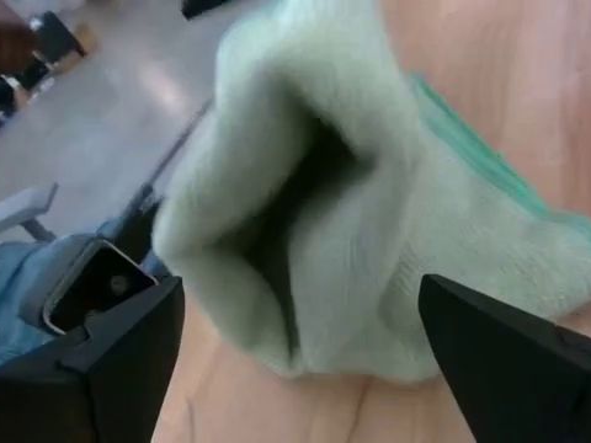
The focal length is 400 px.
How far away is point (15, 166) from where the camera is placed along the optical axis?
2.907m

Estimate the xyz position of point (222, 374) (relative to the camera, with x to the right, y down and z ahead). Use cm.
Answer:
(-3.0, 6.2, 15.9)

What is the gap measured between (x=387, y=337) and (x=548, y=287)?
0.050 metres

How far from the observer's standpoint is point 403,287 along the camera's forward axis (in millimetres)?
138

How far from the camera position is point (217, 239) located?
114mm

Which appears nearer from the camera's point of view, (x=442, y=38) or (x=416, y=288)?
(x=416, y=288)

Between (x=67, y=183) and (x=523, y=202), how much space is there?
2.643 meters

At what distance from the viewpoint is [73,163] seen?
8.195 feet

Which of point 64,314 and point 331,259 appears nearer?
point 331,259

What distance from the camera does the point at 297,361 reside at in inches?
5.27

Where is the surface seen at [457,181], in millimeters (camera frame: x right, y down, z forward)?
(61, -15, 155)

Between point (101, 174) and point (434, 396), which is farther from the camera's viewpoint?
point (101, 174)

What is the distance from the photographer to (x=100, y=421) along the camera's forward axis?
0.061 metres

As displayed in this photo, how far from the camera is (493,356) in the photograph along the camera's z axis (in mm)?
80

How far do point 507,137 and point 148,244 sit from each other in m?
0.174

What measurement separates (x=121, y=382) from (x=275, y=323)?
0.219 ft

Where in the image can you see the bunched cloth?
[335, 222]

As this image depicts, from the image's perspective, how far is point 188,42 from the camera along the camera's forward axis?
303.4 centimetres
